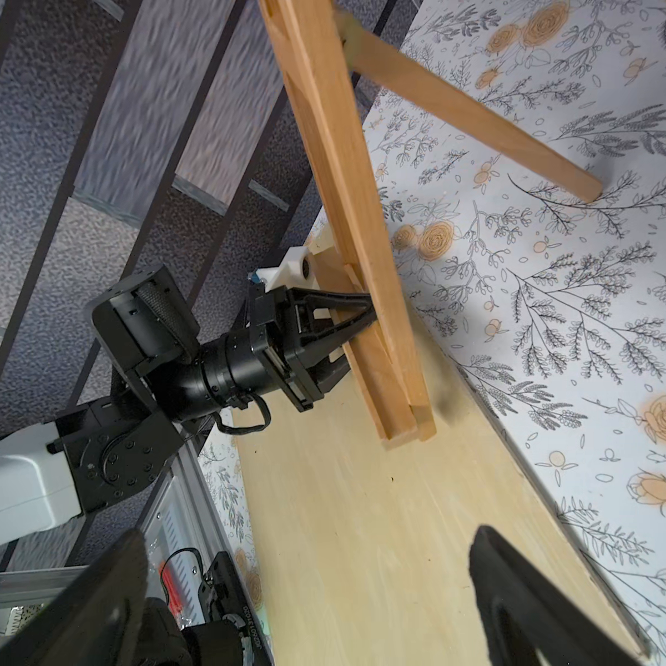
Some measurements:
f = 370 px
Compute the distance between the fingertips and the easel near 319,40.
Roughly 15.4 cm.
